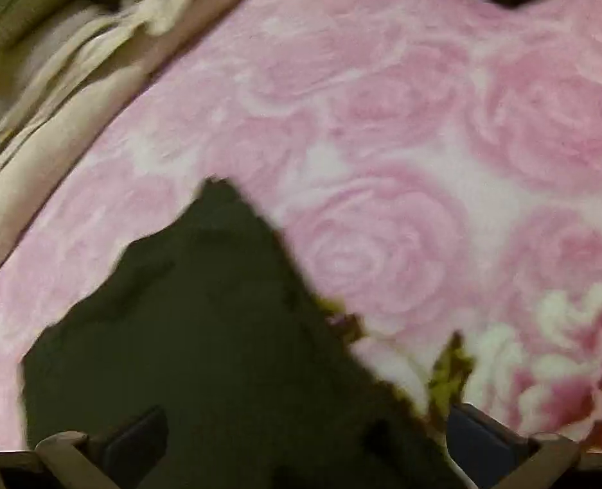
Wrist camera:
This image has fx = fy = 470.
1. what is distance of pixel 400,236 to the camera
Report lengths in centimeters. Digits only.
25.6
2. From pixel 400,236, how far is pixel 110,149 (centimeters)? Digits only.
40.6
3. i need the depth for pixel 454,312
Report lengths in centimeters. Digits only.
21.8
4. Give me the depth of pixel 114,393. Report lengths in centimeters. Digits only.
29.6
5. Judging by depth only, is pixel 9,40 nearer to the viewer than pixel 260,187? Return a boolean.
false
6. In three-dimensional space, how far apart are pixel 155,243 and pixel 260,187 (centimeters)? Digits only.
9.2
